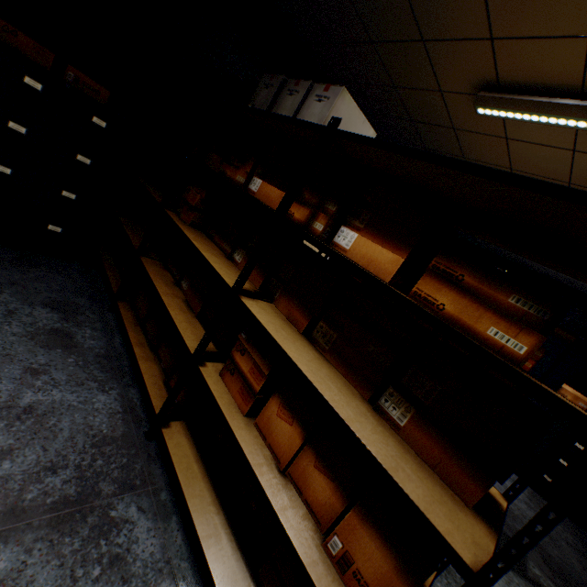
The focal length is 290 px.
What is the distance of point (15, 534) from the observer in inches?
39.3

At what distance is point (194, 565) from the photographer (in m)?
1.21

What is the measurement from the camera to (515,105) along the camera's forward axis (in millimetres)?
2039

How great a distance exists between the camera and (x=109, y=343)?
204cm

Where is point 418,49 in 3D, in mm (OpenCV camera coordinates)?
(951, -1851, 2230)

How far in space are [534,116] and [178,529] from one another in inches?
126

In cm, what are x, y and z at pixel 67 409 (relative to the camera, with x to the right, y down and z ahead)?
(-113, 58, 147)

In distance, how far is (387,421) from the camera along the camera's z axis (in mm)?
1069

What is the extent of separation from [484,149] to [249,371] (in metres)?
3.14

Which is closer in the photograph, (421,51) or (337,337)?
(337,337)

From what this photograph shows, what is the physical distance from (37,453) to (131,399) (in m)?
0.52

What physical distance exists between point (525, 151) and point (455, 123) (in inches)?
25.7

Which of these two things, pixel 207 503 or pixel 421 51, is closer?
pixel 207 503

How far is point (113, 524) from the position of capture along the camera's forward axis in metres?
1.17

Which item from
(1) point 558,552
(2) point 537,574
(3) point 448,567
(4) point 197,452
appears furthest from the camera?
(1) point 558,552

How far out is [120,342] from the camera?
6.93ft

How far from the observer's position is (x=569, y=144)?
2.21 metres

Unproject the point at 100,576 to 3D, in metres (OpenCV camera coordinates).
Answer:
(-0.67, 0.99, 1.03)

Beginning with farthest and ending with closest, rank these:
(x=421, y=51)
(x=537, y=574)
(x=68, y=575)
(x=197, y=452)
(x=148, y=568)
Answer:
(x=537, y=574), (x=421, y=51), (x=197, y=452), (x=148, y=568), (x=68, y=575)

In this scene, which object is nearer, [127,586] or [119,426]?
[127,586]

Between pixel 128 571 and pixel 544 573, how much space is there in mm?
3468

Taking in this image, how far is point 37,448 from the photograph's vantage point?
1.25m

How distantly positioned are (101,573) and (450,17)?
10.8ft
